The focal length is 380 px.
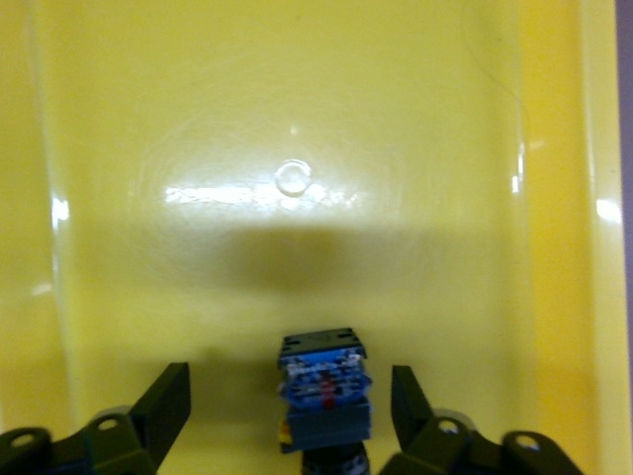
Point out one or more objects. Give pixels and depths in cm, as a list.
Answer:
- yellow-capped button (324, 391): 14.8 cm

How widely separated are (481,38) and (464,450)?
0.171m

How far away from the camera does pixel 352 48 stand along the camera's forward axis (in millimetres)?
172

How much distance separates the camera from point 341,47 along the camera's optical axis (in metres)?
0.172

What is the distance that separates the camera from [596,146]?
6.00 inches

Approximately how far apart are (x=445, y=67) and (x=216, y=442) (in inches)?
7.97

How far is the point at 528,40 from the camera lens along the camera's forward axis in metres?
0.172

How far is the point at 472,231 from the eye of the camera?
17.9cm

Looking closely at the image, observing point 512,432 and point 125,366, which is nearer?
point 512,432

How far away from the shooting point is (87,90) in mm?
166

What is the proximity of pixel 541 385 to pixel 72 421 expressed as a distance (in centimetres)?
21.7

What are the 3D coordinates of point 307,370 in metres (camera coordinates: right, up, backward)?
(-0.005, -0.051, -0.149)

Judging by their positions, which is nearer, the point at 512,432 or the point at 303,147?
the point at 512,432

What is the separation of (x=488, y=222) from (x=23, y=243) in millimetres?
203

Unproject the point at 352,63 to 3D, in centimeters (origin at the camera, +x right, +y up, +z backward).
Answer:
(1.5, 7.9, -17.3)

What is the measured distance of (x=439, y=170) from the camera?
0.581ft

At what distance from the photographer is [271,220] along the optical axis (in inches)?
6.82
